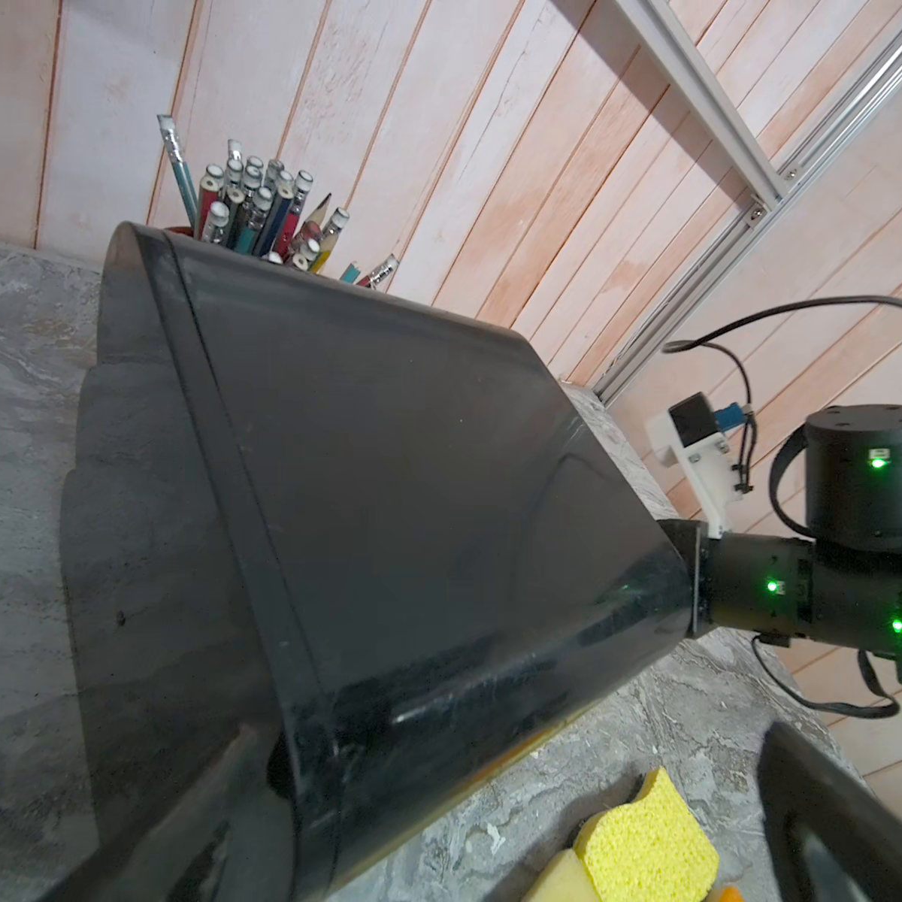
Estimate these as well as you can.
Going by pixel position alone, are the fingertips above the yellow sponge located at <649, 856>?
Yes.

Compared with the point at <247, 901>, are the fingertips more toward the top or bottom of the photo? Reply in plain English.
The fingertips are nearer the top of the photo than the point at <247, 901>.

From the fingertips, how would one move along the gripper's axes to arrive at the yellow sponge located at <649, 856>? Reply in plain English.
The fingertips need to go 8.9 cm to the right, 26.2 cm down and 11.6 cm forward.

